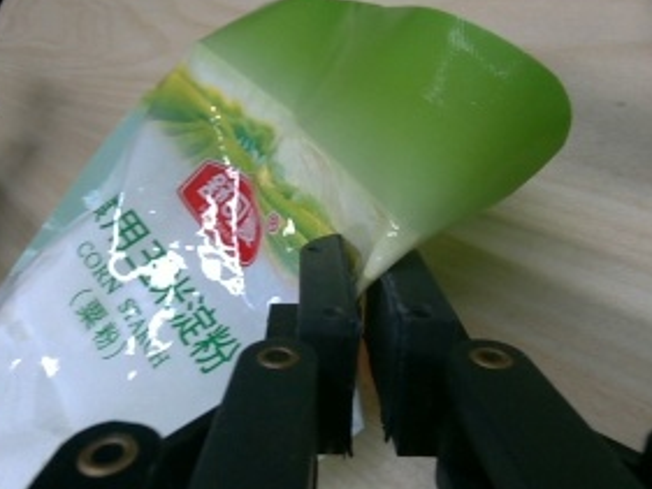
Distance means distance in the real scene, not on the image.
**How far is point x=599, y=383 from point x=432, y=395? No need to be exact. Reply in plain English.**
Best guess: 4 cm.

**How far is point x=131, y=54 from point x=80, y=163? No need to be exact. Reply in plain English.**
Best guess: 6 cm.

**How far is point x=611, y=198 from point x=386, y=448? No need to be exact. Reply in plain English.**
Best guess: 7 cm.

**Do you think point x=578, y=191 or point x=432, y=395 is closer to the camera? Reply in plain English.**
Point x=432, y=395 is nearer.

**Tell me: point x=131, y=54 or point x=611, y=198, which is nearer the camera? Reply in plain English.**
Looks like point x=611, y=198.

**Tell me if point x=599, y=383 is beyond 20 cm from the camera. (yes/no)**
no

